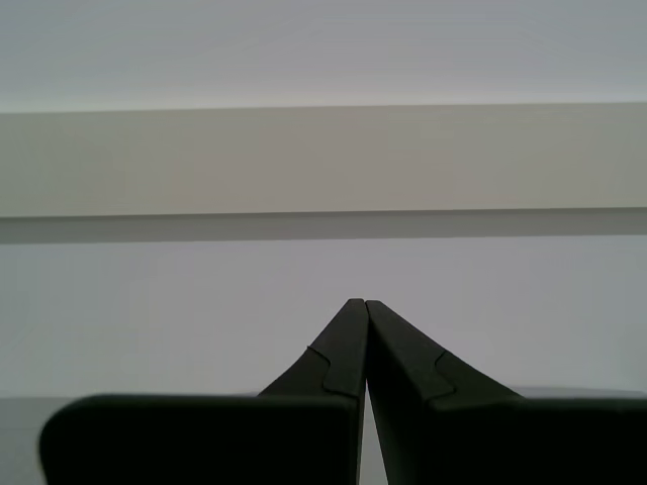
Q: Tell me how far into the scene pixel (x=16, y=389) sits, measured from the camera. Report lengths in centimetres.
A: Roughly 55.8 centimetres.
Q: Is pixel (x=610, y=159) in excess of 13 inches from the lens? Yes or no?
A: yes
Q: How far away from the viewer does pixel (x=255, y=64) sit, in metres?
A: Somewhere near 0.408 metres.
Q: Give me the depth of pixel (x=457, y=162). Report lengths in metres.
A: Roughly 0.427 metres.
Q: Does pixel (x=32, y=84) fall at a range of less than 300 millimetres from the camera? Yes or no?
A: no
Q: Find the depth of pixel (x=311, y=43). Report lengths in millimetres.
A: Pixel (x=311, y=43) sits about 402 millimetres away.
